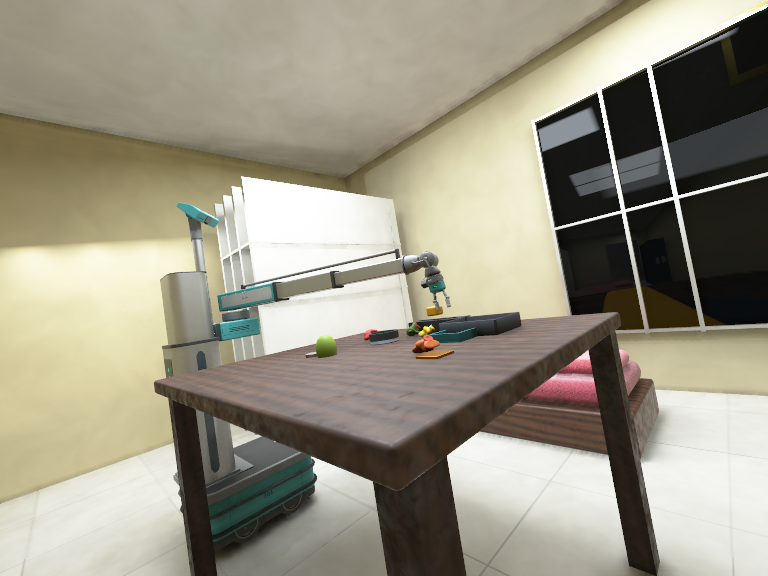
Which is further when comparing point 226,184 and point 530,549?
point 226,184

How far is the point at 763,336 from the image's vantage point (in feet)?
6.822

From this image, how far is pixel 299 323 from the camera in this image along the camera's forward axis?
285.5 cm

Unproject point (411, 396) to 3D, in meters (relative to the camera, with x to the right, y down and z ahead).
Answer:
(0.043, 0.169, 0.520)

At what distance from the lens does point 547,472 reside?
5.402ft

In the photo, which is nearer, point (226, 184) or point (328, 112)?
point (328, 112)

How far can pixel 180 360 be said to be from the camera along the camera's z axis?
1489 millimetres

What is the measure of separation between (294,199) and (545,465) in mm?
2695

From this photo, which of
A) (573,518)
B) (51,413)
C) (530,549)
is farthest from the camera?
(51,413)

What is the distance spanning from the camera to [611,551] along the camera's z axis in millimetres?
1128

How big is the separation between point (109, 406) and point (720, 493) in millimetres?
3927

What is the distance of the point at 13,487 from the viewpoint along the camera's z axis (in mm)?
2377

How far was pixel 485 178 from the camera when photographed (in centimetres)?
330.5

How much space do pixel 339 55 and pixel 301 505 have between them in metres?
3.039

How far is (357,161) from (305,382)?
13.730 ft

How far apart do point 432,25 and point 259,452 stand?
3.049 metres

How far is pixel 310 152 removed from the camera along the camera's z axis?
402.6cm

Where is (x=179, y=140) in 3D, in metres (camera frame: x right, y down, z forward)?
(-2.058, -1.484, 3.349)

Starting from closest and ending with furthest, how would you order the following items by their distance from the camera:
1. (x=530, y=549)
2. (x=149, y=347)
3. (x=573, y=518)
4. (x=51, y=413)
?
(x=530, y=549), (x=573, y=518), (x=51, y=413), (x=149, y=347)

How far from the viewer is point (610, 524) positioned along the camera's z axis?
1.248 m

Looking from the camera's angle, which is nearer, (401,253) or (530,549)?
(530,549)

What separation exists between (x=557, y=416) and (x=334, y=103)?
3.136 meters

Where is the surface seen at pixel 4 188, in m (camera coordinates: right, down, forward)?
(-2.918, -0.765, 2.560)
